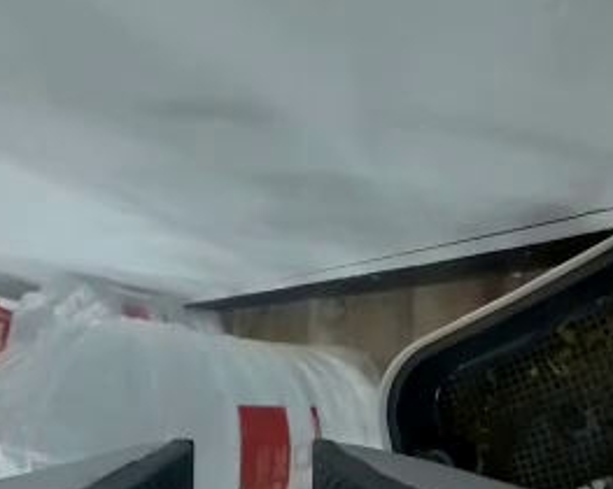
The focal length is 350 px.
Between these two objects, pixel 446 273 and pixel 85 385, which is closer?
pixel 85 385

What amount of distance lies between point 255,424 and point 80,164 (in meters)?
0.266

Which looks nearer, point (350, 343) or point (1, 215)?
point (1, 215)

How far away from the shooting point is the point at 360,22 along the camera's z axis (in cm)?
13.5

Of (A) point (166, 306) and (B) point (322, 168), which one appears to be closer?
(B) point (322, 168)

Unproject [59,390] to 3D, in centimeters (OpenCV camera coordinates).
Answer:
(-16.9, 10.1, 19.1)

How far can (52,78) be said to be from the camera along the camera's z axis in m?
0.155

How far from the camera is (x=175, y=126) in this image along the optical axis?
0.666 ft

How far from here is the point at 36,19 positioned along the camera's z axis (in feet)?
0.389

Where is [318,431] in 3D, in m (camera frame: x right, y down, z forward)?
(0.018, 0.196, 0.341)

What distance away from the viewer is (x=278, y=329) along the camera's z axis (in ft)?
2.061

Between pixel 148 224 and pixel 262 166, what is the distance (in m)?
0.186

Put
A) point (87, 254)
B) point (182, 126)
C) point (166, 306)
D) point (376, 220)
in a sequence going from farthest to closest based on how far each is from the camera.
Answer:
point (166, 306), point (87, 254), point (376, 220), point (182, 126)

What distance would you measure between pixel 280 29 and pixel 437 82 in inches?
3.07

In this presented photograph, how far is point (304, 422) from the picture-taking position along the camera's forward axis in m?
0.327

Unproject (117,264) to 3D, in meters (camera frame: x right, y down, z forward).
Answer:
(-0.314, 0.030, 0.529)

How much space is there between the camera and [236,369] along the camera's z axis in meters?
0.308

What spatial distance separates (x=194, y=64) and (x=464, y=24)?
0.398 ft

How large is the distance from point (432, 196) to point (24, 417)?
334 mm

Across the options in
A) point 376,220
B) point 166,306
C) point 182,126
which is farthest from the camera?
point 166,306

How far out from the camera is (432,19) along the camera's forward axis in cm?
13.2

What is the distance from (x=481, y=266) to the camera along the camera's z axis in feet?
1.167

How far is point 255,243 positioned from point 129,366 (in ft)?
0.651
